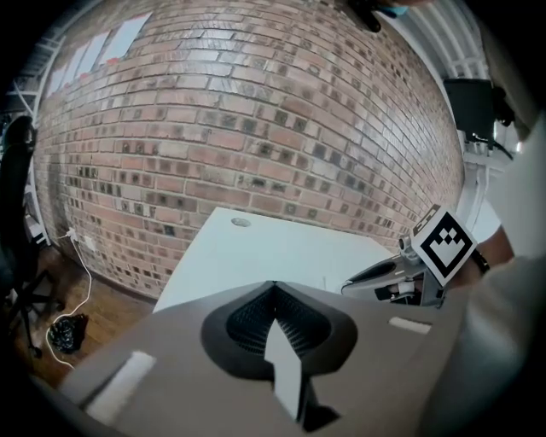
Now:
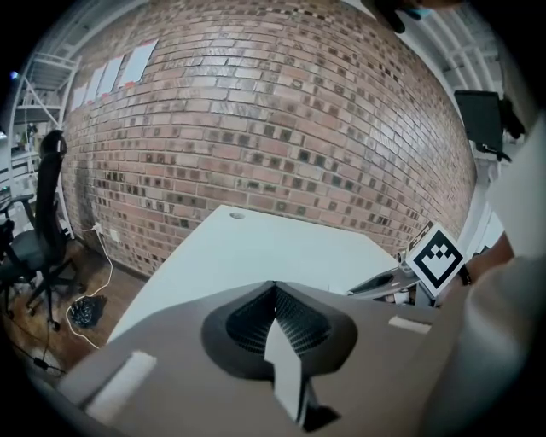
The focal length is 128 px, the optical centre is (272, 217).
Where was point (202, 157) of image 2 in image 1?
[193, 145]
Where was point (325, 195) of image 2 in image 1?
[338, 197]
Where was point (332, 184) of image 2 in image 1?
[345, 185]
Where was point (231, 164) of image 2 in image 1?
[231, 155]
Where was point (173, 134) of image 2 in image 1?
[158, 116]
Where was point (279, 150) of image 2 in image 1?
[292, 142]
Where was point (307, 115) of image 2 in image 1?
[324, 105]
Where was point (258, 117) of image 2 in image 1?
[269, 100]
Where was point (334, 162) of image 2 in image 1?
[349, 161]
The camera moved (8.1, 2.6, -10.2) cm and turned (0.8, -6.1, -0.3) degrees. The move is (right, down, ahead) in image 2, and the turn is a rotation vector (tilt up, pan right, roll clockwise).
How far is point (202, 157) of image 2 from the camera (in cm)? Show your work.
In image 1: (193, 145)
Lens distortion: too large to triangulate
Depth ~ 47.8 cm
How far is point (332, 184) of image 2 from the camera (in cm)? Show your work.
In image 1: (345, 185)
Lens distortion: too large to triangulate
Depth ~ 56.2 cm
